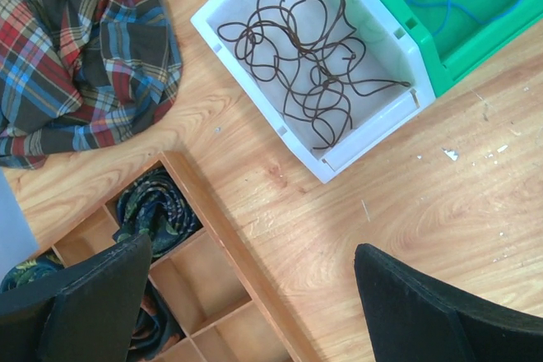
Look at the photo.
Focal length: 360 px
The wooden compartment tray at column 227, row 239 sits 21.4 cm from the gripper's fingertips.
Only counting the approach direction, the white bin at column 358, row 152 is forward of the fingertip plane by 15.7 cm.
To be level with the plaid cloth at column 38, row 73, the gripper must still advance 25.3 cm.
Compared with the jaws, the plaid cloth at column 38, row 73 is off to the left.
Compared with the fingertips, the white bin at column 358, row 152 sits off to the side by 9.2 cm right.
